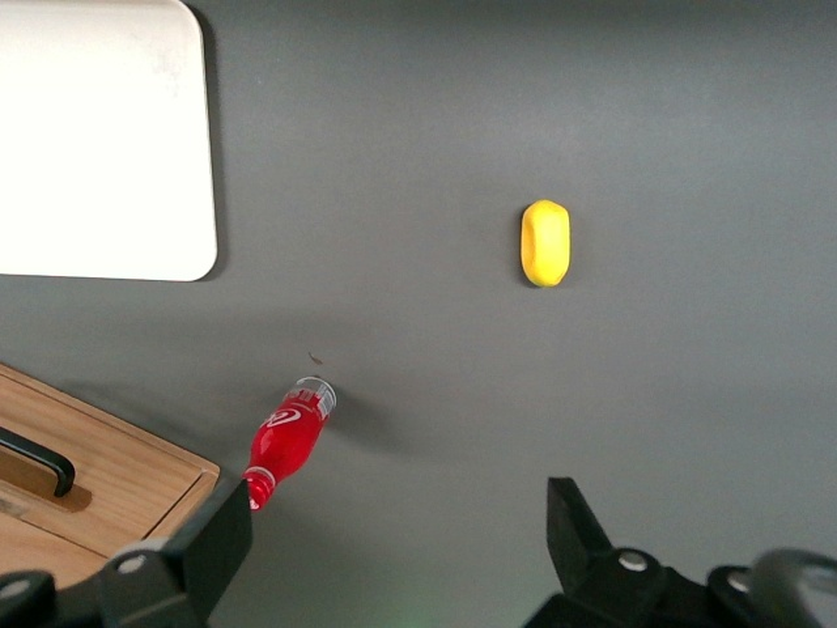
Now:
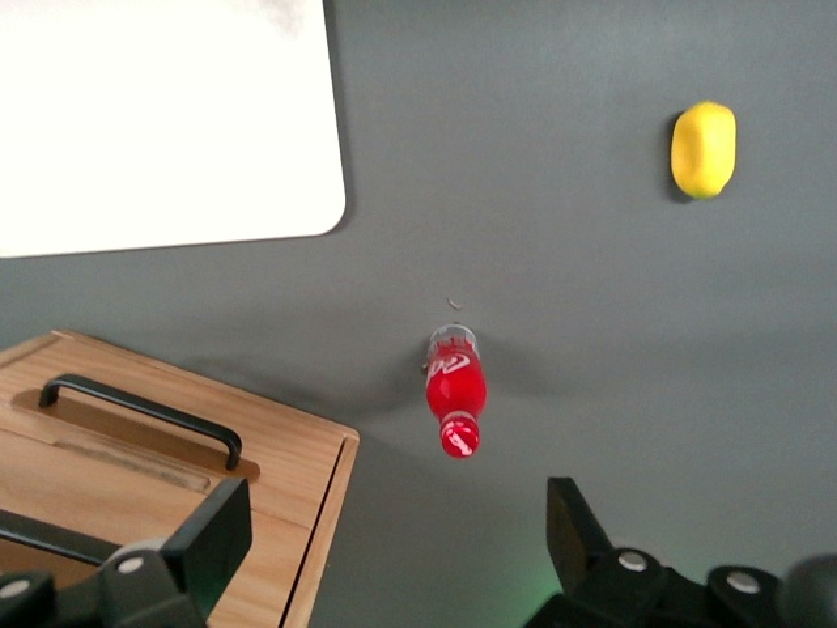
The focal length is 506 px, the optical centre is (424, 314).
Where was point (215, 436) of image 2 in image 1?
[46, 463]
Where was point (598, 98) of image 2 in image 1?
[455, 185]
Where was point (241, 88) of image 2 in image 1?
[128, 143]
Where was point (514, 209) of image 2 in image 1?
[374, 277]
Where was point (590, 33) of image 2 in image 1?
[448, 126]
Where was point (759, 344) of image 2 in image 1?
[607, 427]
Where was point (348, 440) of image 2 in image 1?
[205, 475]
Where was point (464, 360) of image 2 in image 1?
[295, 415]
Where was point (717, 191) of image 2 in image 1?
[555, 282]
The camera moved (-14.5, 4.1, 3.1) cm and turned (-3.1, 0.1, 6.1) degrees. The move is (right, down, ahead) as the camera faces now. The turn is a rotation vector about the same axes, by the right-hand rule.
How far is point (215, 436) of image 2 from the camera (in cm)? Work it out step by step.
Same point in image 1: (46, 463)
Lens distortion: small
Without the rotation = (46, 463) rotated by (3.1, -0.1, -6.1) degrees = (67, 472)
Parallax in x = 67 - 215 = -148 px
Pixels from centre = 67 - 424 = -357 px
Depth = (focal length · move right - pixels from centre · move ahead) / parallax = (506 · (-14.5) - (-357) · 3.1) / (-148) = (-7337 - (-1106.7)) / (-148) = -6230.3 / (-148) = 42.1 cm
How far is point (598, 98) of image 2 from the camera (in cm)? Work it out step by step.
Same point in image 1: (455, 185)
Lens distortion: small
Without the rotation = (455, 185) rotated by (3.1, -0.1, -6.1) degrees = (439, 153)
Parallax in x = 439 - 598 = -159 px
Pixels from centre = 439 - 424 = 15 px
Depth = (focal length · move right - pixels from centre · move ahead) / parallax = (506 · (-14.5) - 15 · 3.1) / (-159) = (-7337 - 46.5) / (-159) = -7383.5 / (-159) = 46.4 cm
